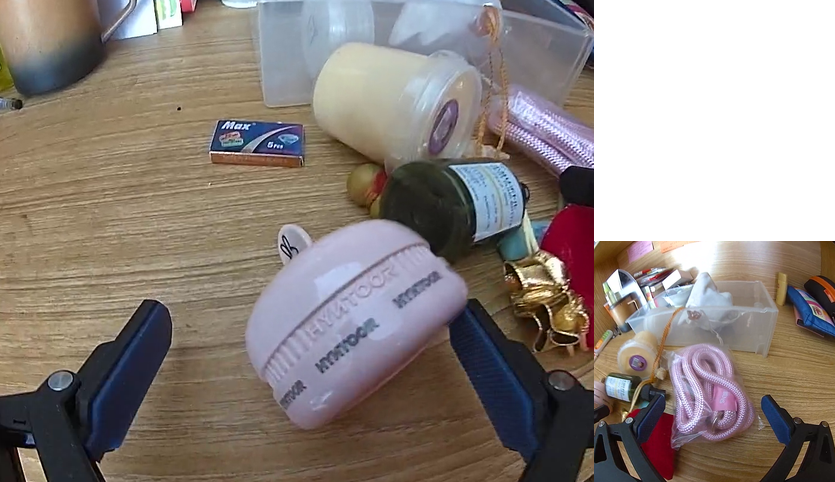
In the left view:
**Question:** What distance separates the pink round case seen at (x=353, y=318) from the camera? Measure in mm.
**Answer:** The camera is 80 mm from the pink round case seen at (x=353, y=318).

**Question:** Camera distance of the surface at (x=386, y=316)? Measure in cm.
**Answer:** Looks like 7.9 cm.

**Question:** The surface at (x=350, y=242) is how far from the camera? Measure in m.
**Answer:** 0.091 m.

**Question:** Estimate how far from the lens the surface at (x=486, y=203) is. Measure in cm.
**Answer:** Estimated at 11.4 cm.

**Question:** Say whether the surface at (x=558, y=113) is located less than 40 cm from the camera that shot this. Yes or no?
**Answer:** Yes

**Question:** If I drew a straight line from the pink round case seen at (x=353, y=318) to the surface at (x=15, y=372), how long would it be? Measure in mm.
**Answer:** Somewhere around 140 mm.

